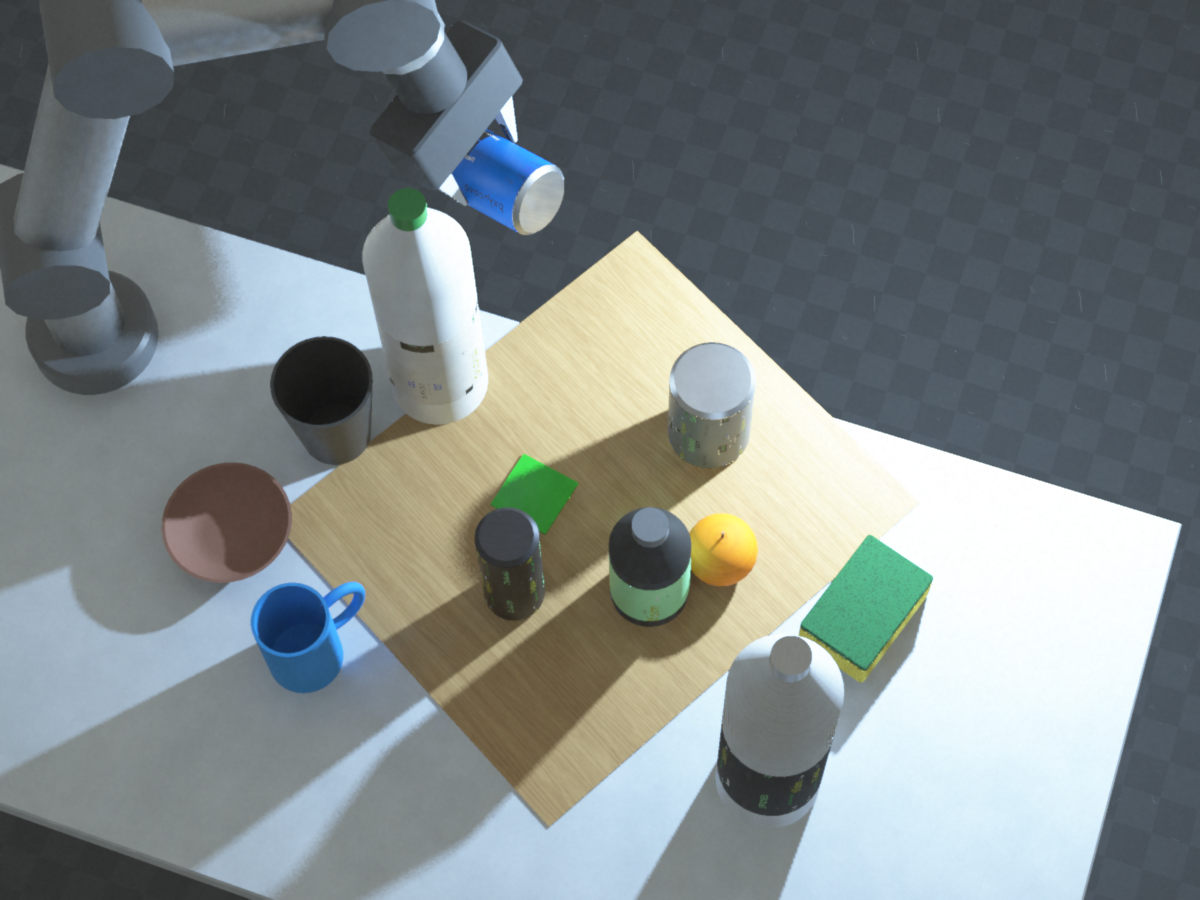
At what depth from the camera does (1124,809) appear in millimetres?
2454

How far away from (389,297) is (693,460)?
33.4 cm

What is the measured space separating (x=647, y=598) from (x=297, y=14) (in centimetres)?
55.7

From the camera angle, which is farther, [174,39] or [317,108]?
[317,108]

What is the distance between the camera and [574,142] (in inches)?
111.38

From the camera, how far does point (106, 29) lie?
1.58 m

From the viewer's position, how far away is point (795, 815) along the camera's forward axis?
1.81m

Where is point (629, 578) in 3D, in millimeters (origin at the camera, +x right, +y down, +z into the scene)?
(24, 106, 1807)

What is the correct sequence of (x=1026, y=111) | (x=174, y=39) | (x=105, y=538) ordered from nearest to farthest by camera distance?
1. (x=174, y=39)
2. (x=105, y=538)
3. (x=1026, y=111)

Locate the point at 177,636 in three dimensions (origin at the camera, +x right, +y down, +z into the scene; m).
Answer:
(-0.366, 0.162, 1.904)

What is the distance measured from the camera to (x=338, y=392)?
1.97 meters

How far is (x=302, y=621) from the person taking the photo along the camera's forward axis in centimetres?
189.8

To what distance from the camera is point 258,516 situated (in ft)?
6.38

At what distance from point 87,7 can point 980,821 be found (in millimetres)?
961

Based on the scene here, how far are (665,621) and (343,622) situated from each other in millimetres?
277

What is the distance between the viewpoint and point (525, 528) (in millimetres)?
1794

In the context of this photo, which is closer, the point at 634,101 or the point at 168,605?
the point at 168,605
